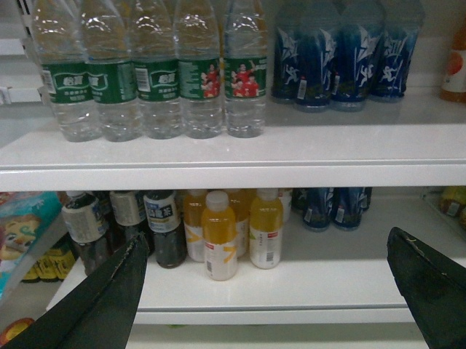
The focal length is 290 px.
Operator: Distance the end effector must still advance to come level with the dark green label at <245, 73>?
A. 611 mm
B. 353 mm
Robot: B
